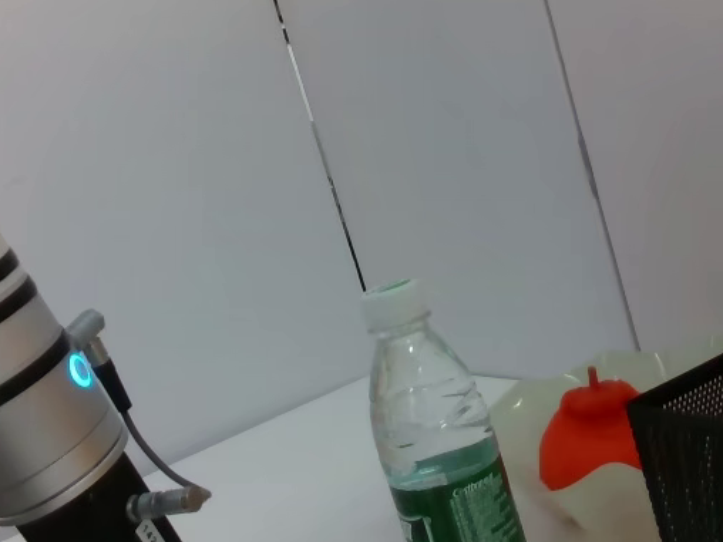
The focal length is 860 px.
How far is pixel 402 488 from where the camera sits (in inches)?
16.71

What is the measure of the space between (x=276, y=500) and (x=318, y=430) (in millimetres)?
164

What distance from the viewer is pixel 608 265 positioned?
68.1 cm

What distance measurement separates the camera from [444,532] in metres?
0.42

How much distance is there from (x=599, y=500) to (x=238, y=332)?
572 mm

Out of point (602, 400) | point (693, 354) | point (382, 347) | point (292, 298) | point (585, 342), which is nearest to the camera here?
point (382, 347)

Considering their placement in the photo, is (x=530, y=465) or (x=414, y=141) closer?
(x=530, y=465)

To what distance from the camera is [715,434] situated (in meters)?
0.33

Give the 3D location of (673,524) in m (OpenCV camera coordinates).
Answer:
(0.131, 0.106, 0.364)

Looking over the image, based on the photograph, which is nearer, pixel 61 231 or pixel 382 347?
pixel 382 347

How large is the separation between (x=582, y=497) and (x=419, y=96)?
0.47 metres

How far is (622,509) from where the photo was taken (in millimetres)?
447

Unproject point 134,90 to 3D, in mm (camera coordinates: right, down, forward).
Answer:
(-238, -189, 907)

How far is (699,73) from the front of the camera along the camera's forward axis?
1.833 feet

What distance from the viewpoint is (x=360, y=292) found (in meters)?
1.02

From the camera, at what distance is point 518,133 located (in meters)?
0.72

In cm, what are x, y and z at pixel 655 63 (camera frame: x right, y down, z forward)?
(19.6, -13.9, 58.5)

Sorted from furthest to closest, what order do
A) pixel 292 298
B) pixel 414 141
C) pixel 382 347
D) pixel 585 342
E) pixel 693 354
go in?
1. pixel 292 298
2. pixel 414 141
3. pixel 585 342
4. pixel 693 354
5. pixel 382 347

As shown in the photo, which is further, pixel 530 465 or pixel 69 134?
pixel 69 134

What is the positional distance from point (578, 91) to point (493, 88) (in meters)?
0.10

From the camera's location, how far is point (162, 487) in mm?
832

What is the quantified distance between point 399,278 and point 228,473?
0.29m

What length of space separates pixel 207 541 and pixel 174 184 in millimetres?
409
